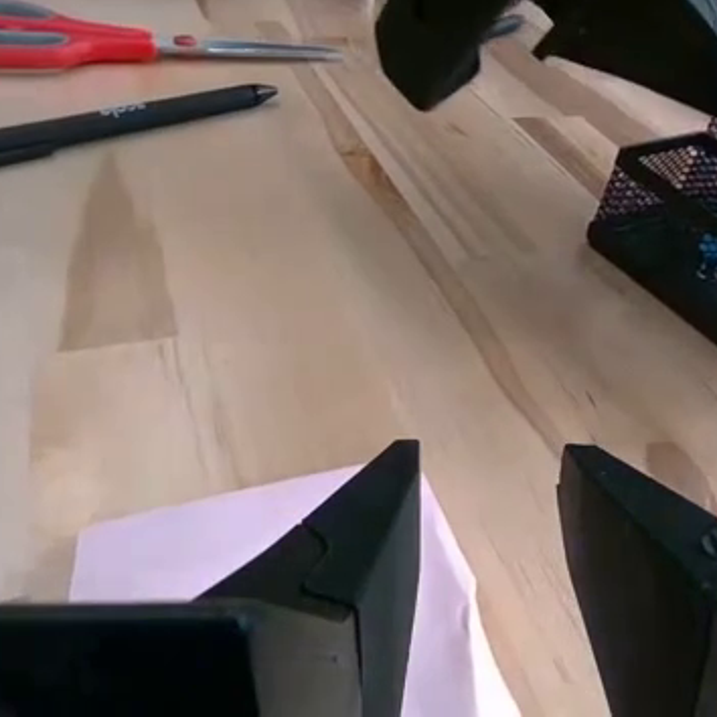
To blur out the red scissors for privacy, which half of the image can stay sharp, left or right? Format: JSON

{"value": "right"}

To close up the packing gap between the gripper and the red scissors, which direction should the red scissors be pushed, as seen from the camera, right or left? Format: JSON

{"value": "right"}

